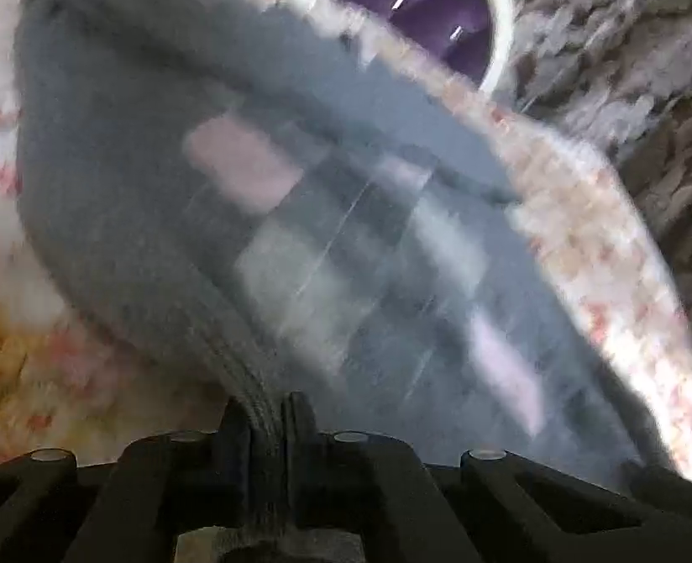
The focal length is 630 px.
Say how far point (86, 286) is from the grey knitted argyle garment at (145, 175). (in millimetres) Approximately 61 millimetres
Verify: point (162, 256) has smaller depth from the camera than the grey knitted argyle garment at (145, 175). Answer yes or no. Yes
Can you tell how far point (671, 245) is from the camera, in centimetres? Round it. Approximately 88 centimetres
